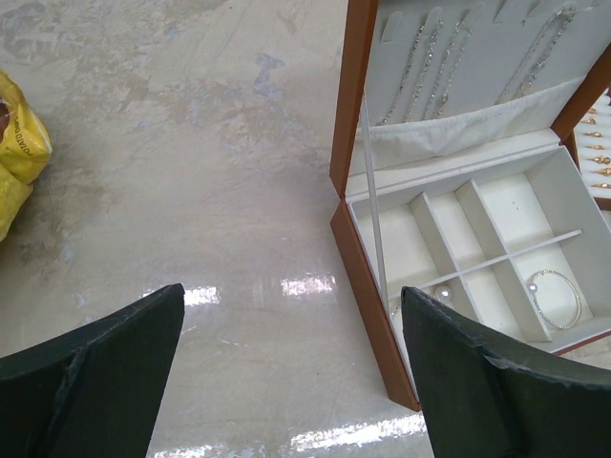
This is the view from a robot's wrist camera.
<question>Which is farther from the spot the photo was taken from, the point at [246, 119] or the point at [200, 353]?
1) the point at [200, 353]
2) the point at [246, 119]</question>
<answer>2)</answer>
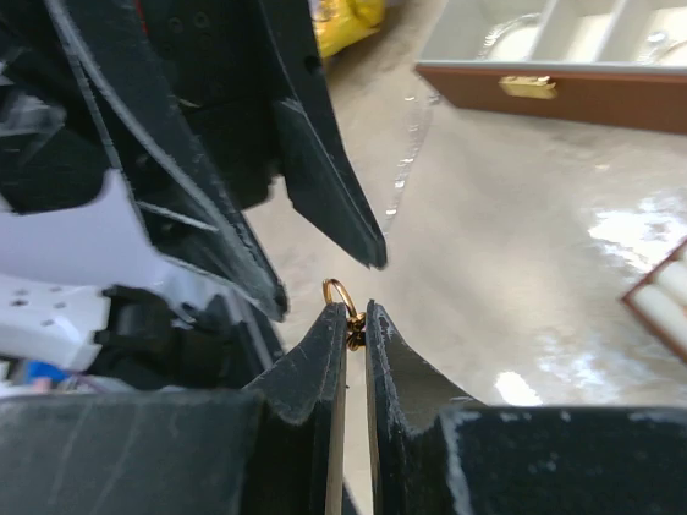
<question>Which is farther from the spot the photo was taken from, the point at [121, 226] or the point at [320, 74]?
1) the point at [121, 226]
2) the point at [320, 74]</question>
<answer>1)</answer>
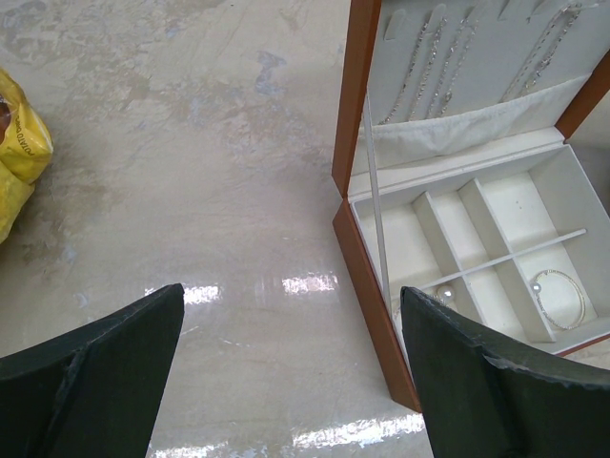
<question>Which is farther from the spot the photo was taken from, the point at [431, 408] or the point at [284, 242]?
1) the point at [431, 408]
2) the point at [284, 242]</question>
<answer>2)</answer>
